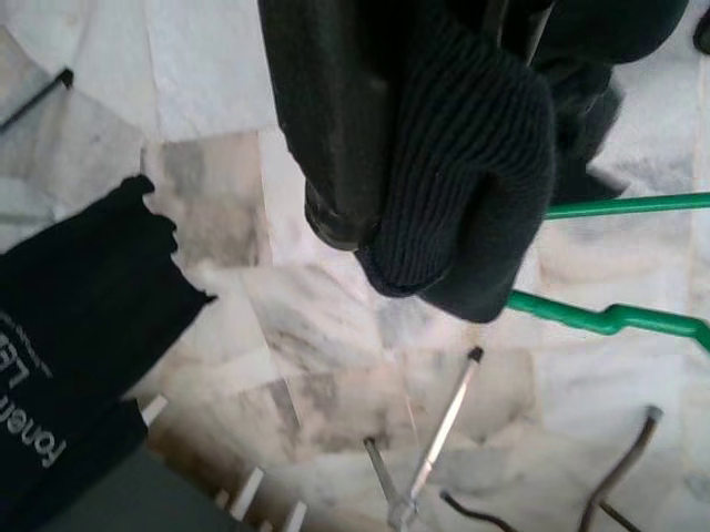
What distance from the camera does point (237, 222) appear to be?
970 millimetres

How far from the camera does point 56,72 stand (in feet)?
2.977

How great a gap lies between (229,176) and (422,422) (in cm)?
75.6

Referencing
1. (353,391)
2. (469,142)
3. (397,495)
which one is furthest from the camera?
(353,391)

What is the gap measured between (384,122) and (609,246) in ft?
2.825

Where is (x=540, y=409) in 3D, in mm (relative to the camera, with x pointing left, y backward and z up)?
(-426, -1007, -305)

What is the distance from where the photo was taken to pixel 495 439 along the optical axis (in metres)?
1.089

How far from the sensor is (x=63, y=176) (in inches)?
40.85

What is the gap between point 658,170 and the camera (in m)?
0.735

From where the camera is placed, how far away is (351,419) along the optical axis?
1.191m

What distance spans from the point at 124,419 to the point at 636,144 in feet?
3.282

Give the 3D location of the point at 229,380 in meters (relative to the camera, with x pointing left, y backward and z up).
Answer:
(0.360, -1.253, -0.296)

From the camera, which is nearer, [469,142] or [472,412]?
[469,142]

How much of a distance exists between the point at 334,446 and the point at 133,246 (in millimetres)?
791

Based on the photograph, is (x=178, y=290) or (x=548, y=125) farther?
(x=178, y=290)

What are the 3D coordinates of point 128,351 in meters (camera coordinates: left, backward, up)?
(0.415, -0.799, -0.137)

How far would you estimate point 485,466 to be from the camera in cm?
114.6

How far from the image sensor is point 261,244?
98.3 cm

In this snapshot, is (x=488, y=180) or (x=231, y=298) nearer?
(x=488, y=180)

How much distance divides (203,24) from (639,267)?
0.910 m

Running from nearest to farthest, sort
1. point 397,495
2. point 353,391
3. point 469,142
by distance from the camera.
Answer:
point 469,142 → point 397,495 → point 353,391

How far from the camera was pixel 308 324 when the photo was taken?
1.061 meters

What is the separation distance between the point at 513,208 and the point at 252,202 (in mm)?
912
